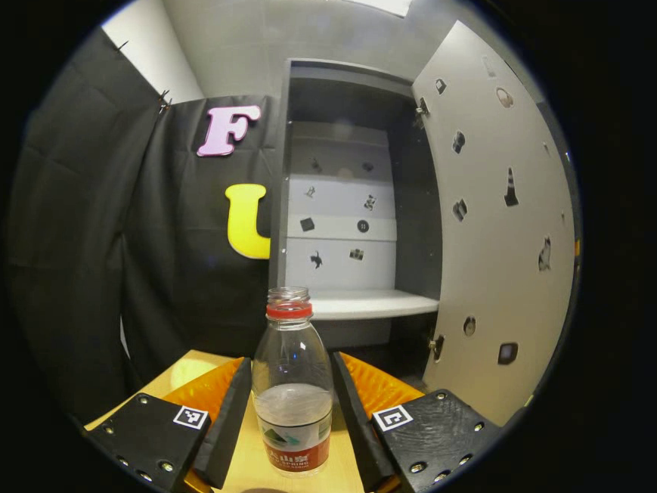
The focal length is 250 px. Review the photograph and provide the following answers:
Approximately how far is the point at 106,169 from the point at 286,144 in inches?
36.34

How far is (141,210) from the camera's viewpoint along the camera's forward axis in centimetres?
81.4

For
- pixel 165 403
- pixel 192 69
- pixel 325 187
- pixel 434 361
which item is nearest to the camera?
pixel 165 403

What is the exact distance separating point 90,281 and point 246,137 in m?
1.00

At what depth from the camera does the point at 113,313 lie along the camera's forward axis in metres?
0.69

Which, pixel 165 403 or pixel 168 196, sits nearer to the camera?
pixel 165 403

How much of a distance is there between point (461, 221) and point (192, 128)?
1.22 m

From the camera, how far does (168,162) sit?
0.88 meters

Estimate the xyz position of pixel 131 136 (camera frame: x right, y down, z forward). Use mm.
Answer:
(-992, -661, 801)

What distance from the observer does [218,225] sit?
840 millimetres

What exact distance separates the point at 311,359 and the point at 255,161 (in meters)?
0.96

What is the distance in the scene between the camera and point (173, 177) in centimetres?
86.0

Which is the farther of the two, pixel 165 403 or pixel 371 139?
pixel 371 139

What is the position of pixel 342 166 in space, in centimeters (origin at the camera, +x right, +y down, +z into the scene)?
(5.3, -30.3, 76.9)

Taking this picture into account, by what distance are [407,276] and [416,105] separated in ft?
1.82

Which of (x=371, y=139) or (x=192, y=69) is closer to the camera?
(x=371, y=139)

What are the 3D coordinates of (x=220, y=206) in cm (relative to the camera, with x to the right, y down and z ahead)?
(-41.6, -17.6, 85.1)

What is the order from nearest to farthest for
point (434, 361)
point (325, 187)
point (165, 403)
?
point (165, 403), point (434, 361), point (325, 187)

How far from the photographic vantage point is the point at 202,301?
81.7 centimetres

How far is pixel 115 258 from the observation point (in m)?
0.74

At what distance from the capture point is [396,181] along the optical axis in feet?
2.47

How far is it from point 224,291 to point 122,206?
2.242 ft

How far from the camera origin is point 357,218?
2.516 feet
